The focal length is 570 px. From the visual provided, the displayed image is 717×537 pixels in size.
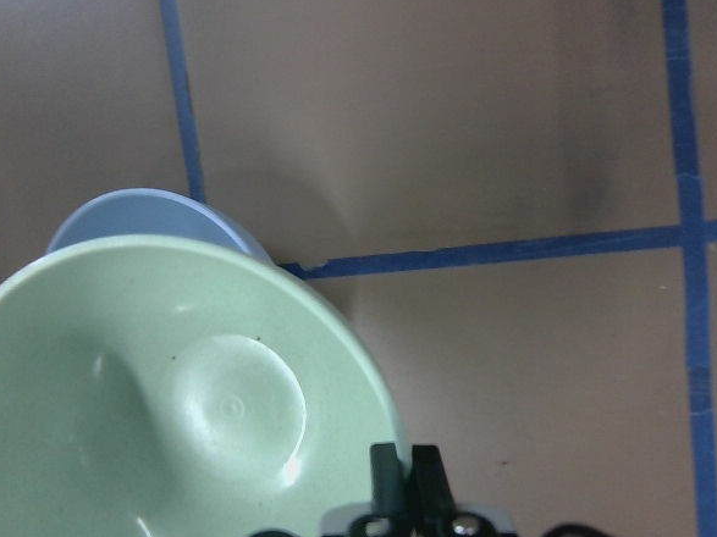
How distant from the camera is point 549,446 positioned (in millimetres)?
283

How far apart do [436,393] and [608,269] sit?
105mm

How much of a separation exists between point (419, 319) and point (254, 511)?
128 millimetres

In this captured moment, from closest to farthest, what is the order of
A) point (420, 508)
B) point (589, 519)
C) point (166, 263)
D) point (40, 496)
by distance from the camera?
point (420, 508), point (166, 263), point (40, 496), point (589, 519)

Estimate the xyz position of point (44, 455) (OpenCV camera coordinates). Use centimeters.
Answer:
(-10.6, 6.3, 19.1)

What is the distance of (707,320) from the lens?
0.256 meters

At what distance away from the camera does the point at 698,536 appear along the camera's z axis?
27.0cm

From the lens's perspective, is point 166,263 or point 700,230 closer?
point 166,263

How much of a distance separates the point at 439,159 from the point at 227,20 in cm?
13.3

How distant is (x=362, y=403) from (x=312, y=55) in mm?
188

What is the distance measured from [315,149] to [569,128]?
12.4cm

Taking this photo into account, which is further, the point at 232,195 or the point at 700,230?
the point at 232,195

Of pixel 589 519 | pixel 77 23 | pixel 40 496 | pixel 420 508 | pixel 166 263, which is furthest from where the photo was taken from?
pixel 77 23

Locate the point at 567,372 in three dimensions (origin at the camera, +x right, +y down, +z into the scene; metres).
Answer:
(0.102, 0.051, 0.276)

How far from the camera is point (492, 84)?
26.7cm

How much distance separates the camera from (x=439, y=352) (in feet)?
0.958

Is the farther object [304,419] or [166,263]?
[304,419]

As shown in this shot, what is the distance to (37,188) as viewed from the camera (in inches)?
13.64

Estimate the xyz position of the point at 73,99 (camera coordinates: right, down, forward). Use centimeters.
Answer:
(-16.5, -9.8, 33.0)

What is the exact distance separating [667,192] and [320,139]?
0.166 meters

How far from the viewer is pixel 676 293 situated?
258 mm

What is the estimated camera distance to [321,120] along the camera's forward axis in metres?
0.292

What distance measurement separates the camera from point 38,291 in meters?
0.162
